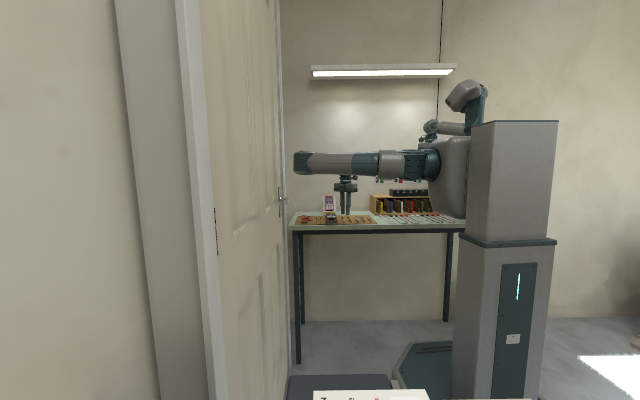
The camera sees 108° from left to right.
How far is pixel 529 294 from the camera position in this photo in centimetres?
72.7

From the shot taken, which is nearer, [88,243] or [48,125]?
[48,125]

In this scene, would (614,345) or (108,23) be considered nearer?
(108,23)

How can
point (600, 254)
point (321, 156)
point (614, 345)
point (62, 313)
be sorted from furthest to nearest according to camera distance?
point (600, 254)
point (614, 345)
point (321, 156)
point (62, 313)

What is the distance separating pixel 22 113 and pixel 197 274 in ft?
0.95

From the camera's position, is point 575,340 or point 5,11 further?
point 575,340

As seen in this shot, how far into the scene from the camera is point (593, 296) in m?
1.77

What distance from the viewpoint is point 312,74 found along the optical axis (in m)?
1.48

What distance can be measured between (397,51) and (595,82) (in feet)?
4.47

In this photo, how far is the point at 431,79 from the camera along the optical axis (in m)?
1.57

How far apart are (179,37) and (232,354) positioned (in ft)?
1.99

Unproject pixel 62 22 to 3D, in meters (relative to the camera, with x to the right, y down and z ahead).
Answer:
(-0.314, -0.216, 0.283)

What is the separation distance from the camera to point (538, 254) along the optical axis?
2.346 feet

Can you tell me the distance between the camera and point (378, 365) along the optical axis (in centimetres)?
138.3

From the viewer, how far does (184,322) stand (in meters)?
0.42

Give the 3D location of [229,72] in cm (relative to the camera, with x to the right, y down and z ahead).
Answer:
(-21.0, -29.6, 53.9)

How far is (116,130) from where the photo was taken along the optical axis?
1.169ft

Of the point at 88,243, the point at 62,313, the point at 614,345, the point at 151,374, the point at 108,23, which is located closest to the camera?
the point at 62,313

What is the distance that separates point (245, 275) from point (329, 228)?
689mm

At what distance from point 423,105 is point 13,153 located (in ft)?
5.90

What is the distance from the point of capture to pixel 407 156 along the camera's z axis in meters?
0.85

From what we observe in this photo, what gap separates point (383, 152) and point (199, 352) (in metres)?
0.79

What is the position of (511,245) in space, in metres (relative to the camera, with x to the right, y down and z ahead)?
(0.578, 0.137, 0.701)
